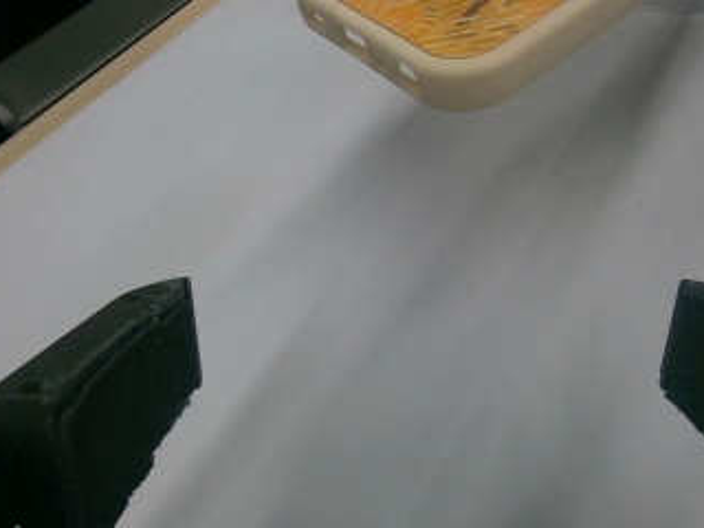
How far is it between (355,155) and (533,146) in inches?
3.50

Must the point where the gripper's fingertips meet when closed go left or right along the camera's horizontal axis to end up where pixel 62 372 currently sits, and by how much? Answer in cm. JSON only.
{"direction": "left", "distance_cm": 5.4}

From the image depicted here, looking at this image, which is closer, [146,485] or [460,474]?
[460,474]

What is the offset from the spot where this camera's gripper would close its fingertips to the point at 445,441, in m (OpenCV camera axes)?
(0.013, 0.050, 0.041)

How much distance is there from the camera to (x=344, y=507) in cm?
15.1

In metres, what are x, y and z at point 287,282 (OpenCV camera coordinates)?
(-0.028, 0.008, 0.213)

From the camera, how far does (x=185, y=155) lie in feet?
0.966

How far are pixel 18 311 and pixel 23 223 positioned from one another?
0.073 m

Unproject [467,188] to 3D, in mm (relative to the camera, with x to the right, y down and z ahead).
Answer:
(53, -34, 214)

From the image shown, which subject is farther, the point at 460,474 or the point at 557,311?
the point at 557,311

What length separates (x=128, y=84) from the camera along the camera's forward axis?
37.4 cm

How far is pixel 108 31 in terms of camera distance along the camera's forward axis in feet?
5.511

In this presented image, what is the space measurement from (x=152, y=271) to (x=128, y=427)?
18.4cm

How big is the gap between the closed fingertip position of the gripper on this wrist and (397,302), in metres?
0.078

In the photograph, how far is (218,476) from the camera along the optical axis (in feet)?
0.558

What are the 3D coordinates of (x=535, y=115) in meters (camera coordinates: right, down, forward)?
(0.091, -0.073, 0.228)

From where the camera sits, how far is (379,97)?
0.895 feet

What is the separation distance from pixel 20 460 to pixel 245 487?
0.118 metres

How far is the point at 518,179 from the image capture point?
0.208 m

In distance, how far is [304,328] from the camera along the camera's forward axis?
19.5cm

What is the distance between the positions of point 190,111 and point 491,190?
21.6 cm

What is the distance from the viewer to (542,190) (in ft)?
0.658

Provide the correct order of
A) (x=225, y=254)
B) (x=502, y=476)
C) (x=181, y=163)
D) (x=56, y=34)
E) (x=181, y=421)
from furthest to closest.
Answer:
1. (x=56, y=34)
2. (x=181, y=163)
3. (x=225, y=254)
4. (x=181, y=421)
5. (x=502, y=476)

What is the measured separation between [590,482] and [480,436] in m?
0.034

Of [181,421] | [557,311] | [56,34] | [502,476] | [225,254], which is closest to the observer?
[502,476]

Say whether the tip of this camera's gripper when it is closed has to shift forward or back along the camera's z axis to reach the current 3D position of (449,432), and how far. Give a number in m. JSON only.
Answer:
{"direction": "forward", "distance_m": 0.042}

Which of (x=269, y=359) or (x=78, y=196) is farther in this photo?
(x=78, y=196)
